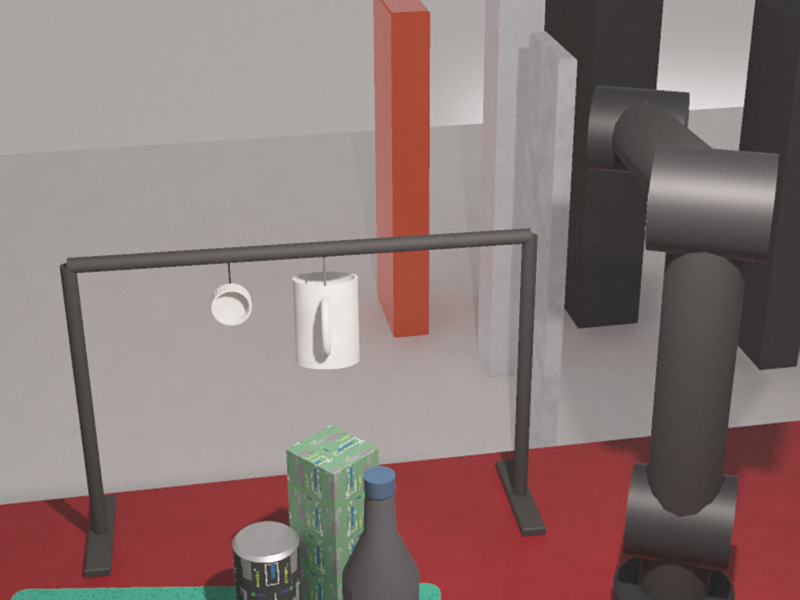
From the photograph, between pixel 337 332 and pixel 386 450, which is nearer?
pixel 337 332

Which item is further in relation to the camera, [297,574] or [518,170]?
[518,170]

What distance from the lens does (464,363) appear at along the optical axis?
398.3 cm

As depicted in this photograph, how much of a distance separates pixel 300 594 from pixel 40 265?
3338 mm

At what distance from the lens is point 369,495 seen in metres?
1.261

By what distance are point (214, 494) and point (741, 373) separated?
8.130 ft

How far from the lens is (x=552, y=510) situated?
5.690ft

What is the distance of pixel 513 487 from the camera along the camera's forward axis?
1743mm

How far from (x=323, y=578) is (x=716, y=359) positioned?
503 mm

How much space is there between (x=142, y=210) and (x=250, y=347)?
1220mm

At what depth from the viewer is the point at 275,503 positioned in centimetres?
175.2

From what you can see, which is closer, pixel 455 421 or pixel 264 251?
pixel 264 251

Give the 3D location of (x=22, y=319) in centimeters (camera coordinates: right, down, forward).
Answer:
(-119.2, 6.2, 426.0)

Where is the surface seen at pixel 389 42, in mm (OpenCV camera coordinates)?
(-29, -716, 3751)

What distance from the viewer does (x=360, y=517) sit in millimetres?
1494

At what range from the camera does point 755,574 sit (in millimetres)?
1613

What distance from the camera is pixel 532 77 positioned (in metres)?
2.955
